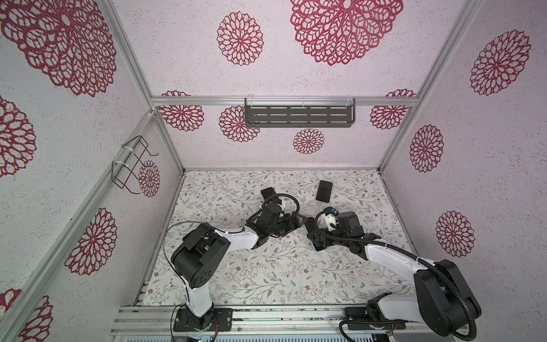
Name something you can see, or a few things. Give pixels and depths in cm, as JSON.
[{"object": "aluminium base rail", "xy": [129, 319], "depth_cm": 77.3}, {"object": "black phone", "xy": [324, 193], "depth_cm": 114.2}]
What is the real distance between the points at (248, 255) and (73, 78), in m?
0.813
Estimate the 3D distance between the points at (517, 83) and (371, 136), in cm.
55.7
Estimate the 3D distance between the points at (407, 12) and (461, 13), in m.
0.182
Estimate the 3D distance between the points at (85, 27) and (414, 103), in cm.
123.8
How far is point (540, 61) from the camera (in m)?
0.541
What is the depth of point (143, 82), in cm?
86.7
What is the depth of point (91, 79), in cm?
64.8
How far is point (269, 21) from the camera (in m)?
0.736
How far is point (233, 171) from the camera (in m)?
1.228
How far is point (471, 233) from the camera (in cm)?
73.0
